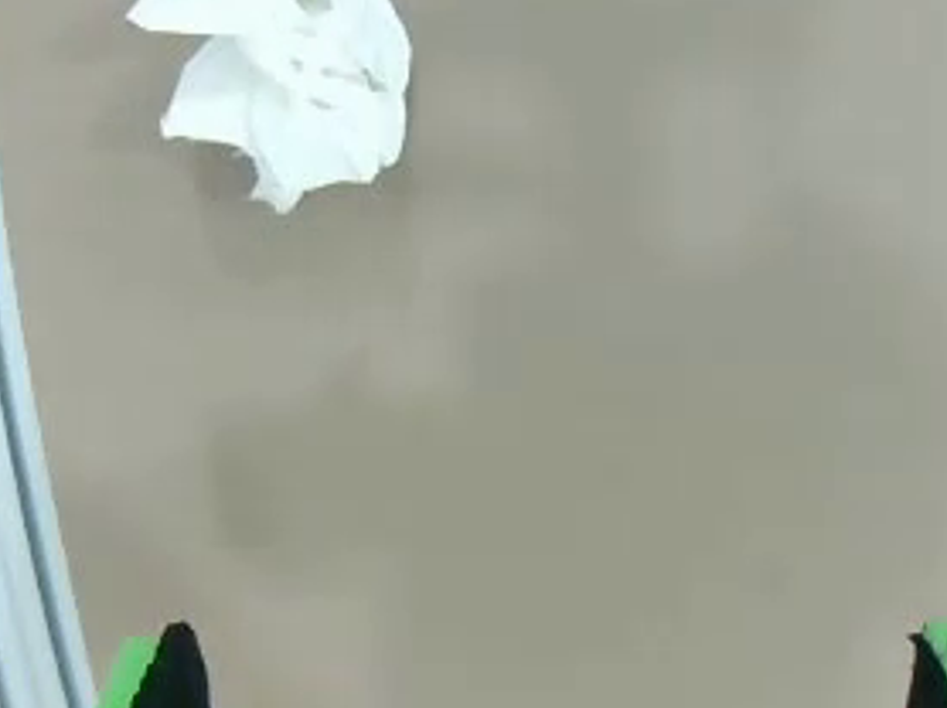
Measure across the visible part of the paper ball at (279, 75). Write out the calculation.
Actual span ≈ 5.1 cm
Edges: (172, 138), (392, 9)
Span in pixels = sqrt((392 - 172)^2 + (138 - 9)^2) = 255 px
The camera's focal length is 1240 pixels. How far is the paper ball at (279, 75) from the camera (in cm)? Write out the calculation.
Distance = focal length * actual span / span in pixels = 1240 * 5.1 / 255 = 24.8 cm
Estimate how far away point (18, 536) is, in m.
0.410
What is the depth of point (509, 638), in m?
0.261
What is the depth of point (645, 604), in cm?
25.9
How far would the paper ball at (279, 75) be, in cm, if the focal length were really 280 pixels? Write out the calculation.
Distance = focal length * actual span / span in pixels = 280 * 5.1 / 255 = 5.6 cm
